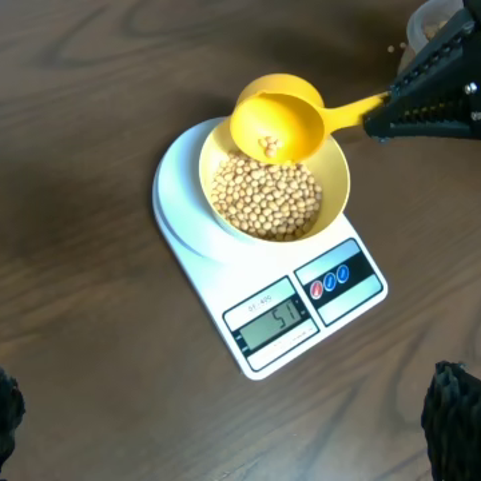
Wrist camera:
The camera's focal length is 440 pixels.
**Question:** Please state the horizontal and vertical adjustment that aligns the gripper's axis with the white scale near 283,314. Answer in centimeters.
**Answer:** 4.9 to the right, 14.6 down

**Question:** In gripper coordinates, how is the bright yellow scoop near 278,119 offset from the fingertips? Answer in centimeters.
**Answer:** 3.6 to the right, 1.5 up, 23.6 forward

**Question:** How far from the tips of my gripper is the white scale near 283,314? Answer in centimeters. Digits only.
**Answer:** 27.9

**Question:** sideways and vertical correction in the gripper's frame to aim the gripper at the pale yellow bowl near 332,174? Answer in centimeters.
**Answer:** 8.8 to the right, 3.8 down

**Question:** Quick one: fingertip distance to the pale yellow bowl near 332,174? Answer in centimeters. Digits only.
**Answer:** 29.6

